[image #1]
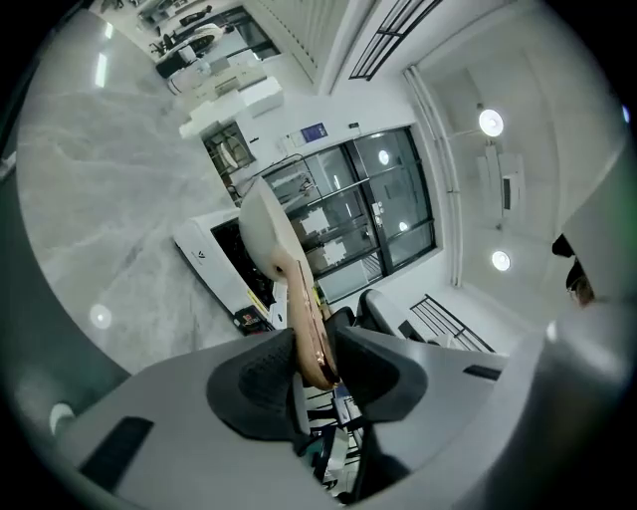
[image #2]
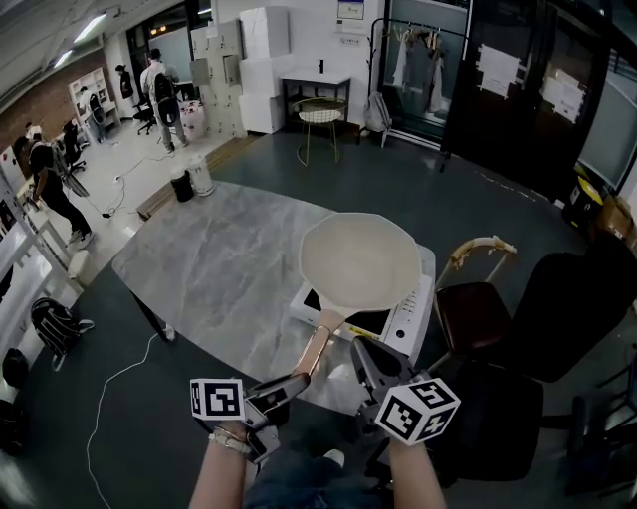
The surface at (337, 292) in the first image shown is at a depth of 3.70 meters.
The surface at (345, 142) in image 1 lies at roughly 2.54 meters from the camera.
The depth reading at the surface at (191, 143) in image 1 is 0.36 meters.
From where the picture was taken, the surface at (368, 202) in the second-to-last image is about 2.99 meters away.
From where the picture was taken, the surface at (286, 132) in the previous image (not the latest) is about 2.15 meters away.
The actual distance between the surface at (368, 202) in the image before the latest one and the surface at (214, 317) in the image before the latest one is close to 3.31 meters.
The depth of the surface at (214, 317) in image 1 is 0.23 meters.
